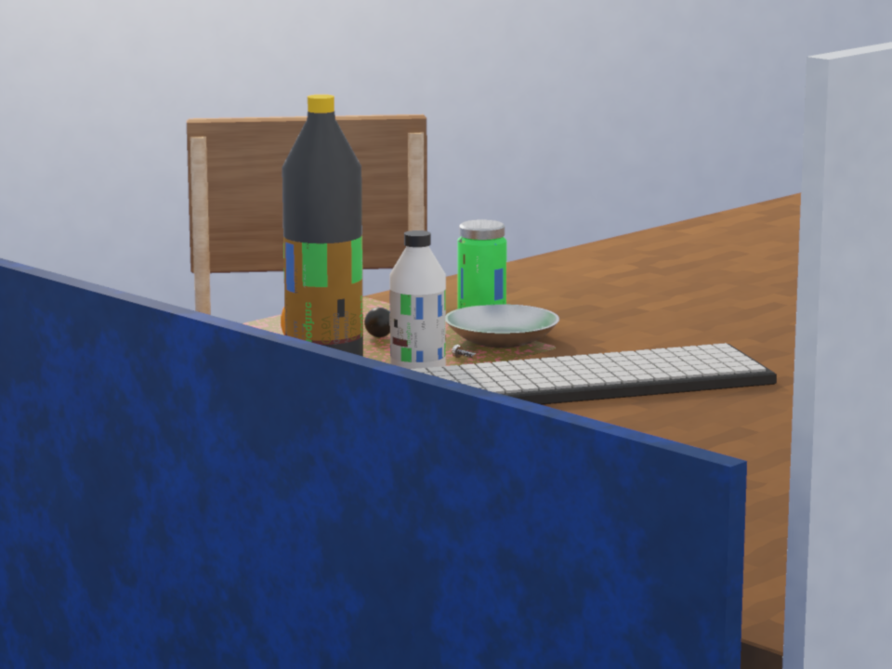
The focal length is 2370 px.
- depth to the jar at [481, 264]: 2.88 m.
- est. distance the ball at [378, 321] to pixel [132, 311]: 0.62 m.
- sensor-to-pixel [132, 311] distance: 2.22 m.
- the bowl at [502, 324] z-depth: 2.84 m.
